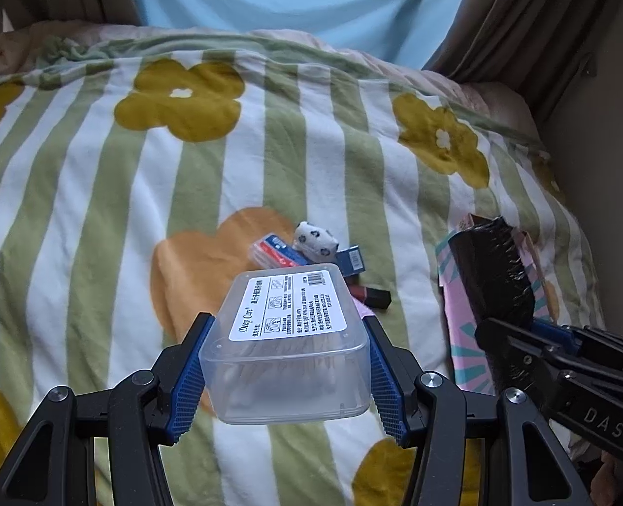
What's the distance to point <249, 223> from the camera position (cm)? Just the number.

43.5

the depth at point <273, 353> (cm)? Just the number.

9.2

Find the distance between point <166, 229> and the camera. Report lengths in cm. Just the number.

38.8

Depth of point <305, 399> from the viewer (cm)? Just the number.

8.9

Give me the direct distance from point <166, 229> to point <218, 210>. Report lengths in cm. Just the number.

8.2

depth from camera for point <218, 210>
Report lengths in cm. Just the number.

42.6

